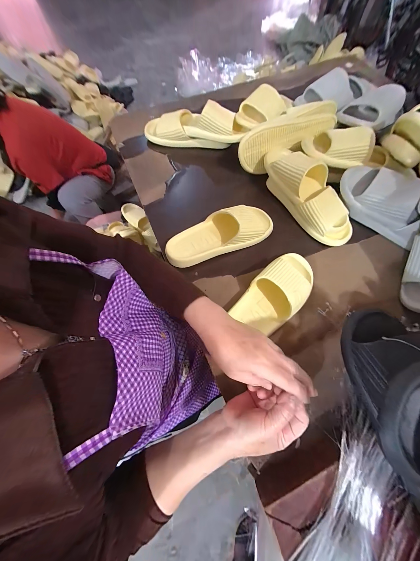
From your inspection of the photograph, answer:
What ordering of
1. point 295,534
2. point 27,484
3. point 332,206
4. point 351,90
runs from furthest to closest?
point 351,90 > point 332,206 > point 295,534 > point 27,484

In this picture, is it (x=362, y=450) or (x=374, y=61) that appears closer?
(x=362, y=450)

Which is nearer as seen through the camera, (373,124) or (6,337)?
(6,337)

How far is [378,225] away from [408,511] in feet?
1.585

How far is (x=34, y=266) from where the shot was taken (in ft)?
0.627

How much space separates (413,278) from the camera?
0.367 m

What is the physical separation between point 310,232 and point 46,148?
121.0cm

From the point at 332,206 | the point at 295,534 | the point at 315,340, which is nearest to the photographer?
the point at 295,534

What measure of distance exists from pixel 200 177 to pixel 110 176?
3.288ft

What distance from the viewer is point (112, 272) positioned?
11.34 inches

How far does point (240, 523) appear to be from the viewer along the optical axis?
2.694 ft

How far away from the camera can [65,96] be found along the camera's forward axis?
1.493 m

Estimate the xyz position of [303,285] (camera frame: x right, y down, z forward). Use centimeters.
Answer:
(17.6, 0.9, 35.8)

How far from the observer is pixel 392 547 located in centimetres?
22.0

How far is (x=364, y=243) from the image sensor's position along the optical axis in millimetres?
448

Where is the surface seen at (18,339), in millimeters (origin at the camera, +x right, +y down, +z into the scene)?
(-161, 50, 159)

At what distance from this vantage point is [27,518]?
0.112 metres

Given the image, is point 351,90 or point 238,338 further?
point 351,90

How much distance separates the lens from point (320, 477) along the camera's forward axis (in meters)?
0.245

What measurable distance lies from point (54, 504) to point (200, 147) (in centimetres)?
69.2

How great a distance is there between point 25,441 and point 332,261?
521 millimetres

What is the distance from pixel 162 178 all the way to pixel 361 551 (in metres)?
0.721

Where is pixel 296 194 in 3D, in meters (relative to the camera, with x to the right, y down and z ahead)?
(0.195, -0.194, 0.425)
